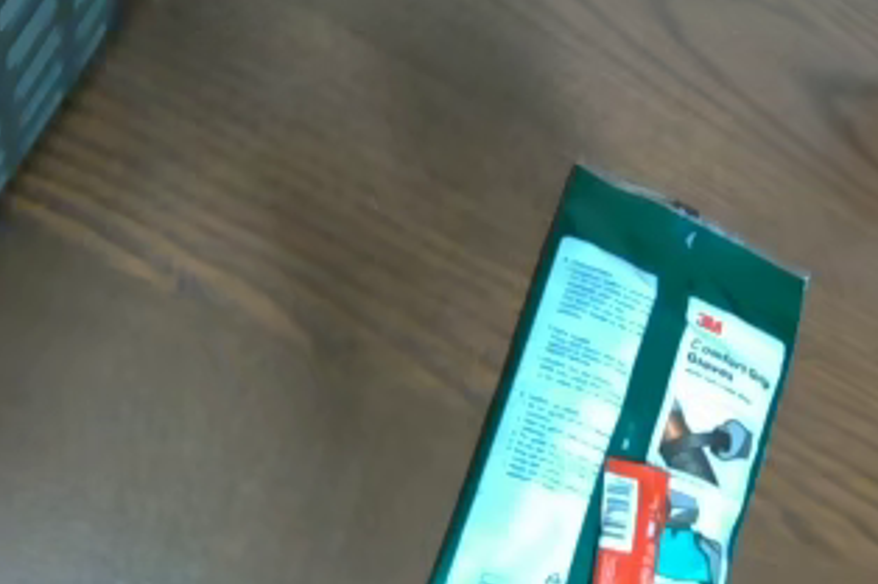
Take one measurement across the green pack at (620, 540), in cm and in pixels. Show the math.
Physical size ≈ 13.1 cm
Edge pixels: (461, 491), (728, 574)
Size in pixels = √((728 - 461)² + (574 - 491)²) = 280 px
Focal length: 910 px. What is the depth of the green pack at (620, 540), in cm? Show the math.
Distance from the camera = focal length · physical size / size in pixels = 910 · 13.1 / 280 = 42.6 cm
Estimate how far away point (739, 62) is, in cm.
49.7
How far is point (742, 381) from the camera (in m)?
0.45
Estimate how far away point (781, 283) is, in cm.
47.4
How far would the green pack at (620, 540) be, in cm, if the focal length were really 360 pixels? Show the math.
Distance from the camera = focal length · physical size / size in pixels = 360 · 13.1 / 280 = 16.8 cm
